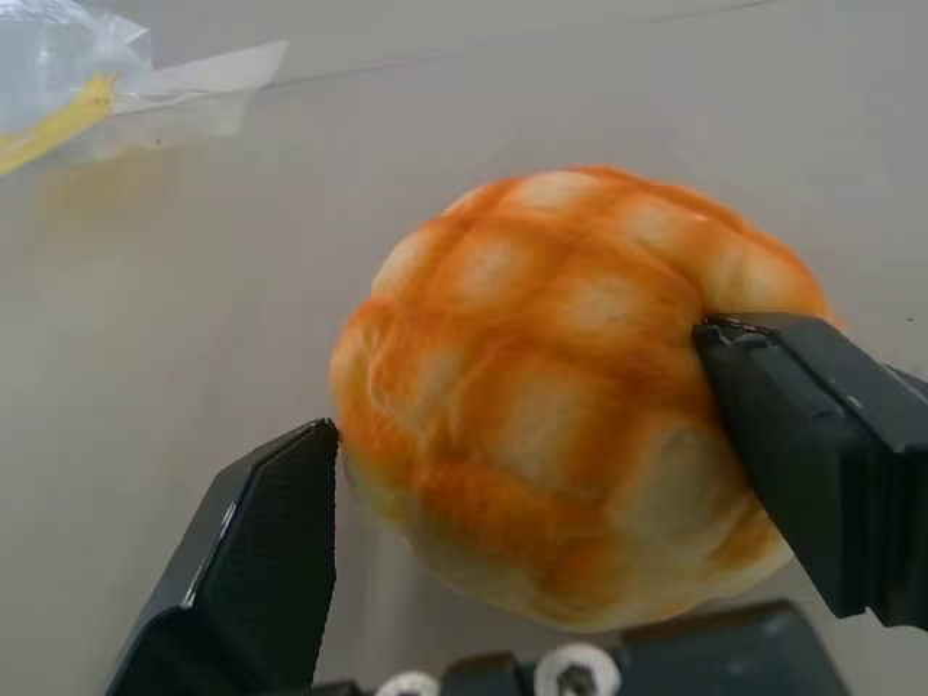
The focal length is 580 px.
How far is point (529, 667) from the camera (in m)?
0.06
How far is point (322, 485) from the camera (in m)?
0.09
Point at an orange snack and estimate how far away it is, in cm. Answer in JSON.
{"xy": [582, 400], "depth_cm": 7.5}
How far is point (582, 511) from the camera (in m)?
0.07
